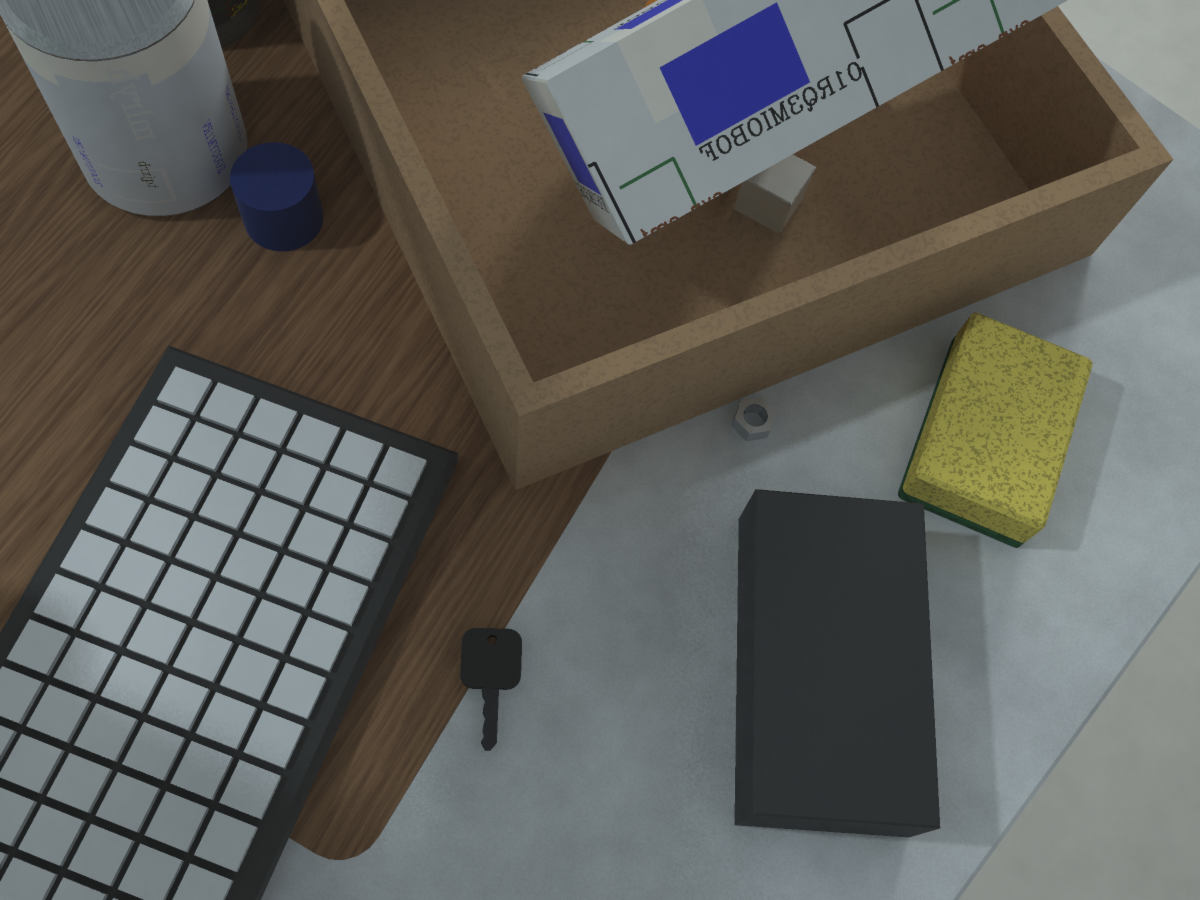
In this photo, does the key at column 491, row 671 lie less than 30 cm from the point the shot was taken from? No
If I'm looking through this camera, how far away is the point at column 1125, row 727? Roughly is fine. About 143 cm
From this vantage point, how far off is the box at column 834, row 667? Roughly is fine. About 45 cm
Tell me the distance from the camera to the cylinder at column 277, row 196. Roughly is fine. About 51 cm
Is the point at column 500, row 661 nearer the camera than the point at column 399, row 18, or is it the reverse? The point at column 500, row 661
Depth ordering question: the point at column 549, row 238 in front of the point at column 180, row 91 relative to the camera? No
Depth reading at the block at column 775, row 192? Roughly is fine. About 54 cm
